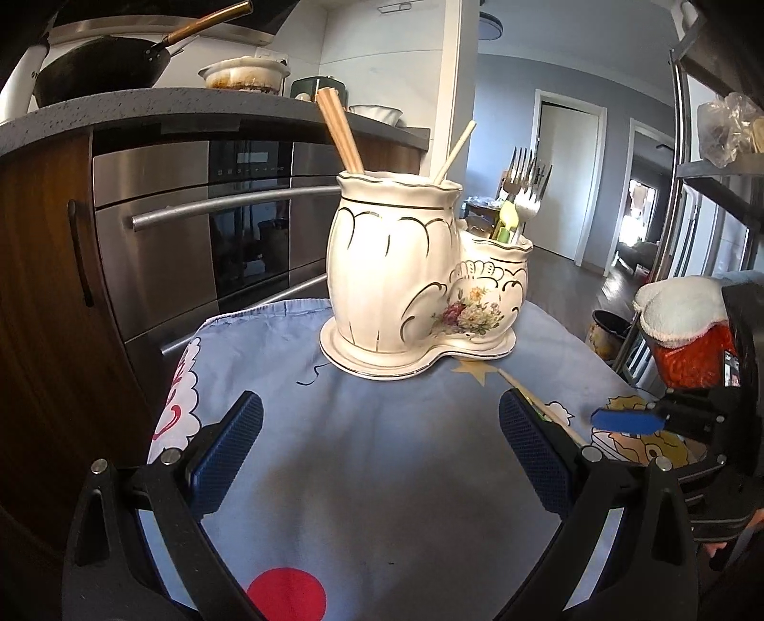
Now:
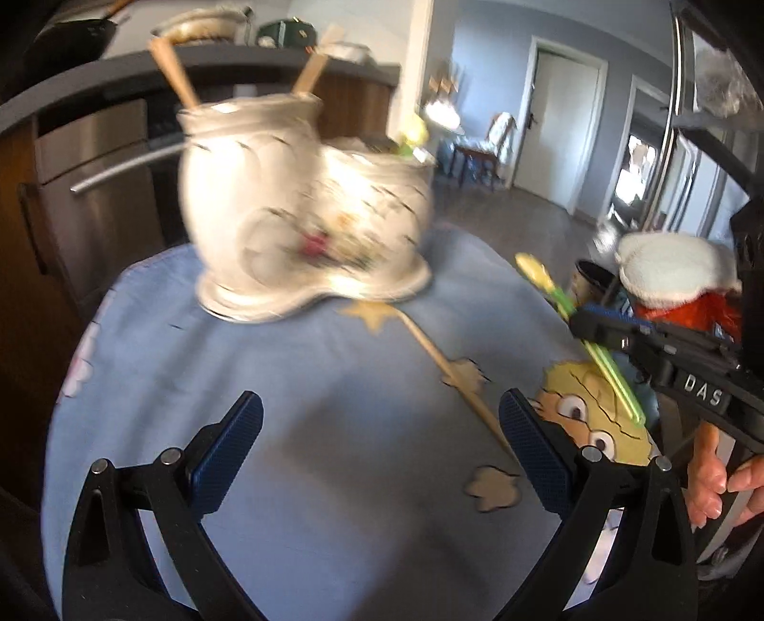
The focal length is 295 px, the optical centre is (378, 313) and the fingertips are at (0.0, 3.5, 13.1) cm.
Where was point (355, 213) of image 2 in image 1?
[484, 287]
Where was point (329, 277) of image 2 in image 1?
[451, 340]
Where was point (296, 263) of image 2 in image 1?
[435, 328]
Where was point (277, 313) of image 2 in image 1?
[413, 371]
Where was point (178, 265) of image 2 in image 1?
[277, 321]
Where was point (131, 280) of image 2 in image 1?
[225, 331]
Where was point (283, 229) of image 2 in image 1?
[439, 300]
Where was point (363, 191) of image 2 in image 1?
[491, 270]
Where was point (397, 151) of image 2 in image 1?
[495, 233]
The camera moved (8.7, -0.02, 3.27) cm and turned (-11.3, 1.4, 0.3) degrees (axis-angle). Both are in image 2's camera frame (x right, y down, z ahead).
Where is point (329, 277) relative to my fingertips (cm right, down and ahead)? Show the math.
Same point in image 1: (451, 340)
Lens distortion: small
Corrected for the turn = (451, 340) rotated by (11.3, -1.4, -0.3) degrees = (443, 281)
Parallax in x = 443 - 329 = 114 px
Pixels from centre = 443 - 378 = 65 px
Depth = (focal length × move right - pixels from centre × move ahead) / parallax = (295 × 8.7 - 65 × 3.27) / 114 = (2566.5 - 212.55) / 114 = 2353.95 / 114 = 20.6 cm
Right of the camera = (x - centre x) × depth / focal length = (329 - 378) × 20.6 / 295 = -3.4 cm
Down from the camera = (y - centre y) × depth / focal length = (277 - 313) × 20.6 / 295 = -2.5 cm
Offset = (right, down, depth) - fingertips = (-3.4, -2.5, 20.6) - (0.0, 3.5, 13.1) = (-3.4, -6.0, 7.5) cm
Is that point where the fingertips would close? no
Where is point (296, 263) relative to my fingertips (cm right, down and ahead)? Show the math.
Same point in image 1: (435, 328)
Lens distortion: small
Corrected for the turn = (435, 328) rotated by (11.3, -1.4, -0.3) degrees = (428, 269)
Parallax in x = 428 - 296 = 132 px
Pixels from centre = 428 - 378 = 50 px
Depth = (focal length × move right - pixels from centre × move ahead) / parallax = (295 × 8.7 - 50 × 3.27) / 132 = (2566.5 - 163.5) / 132 = 2403 / 132 = 18.2 cm
Right of the camera ≈ -5.3 cm
Down from the camera ≈ -3.2 cm
Offset = (right, down, depth) - fingertips = (-5.3, -3.2, 18.2) - (0.0, 3.5, 13.1) = (-5.3, -6.7, 5.1) cm
Is that point where the fingertips would close? no
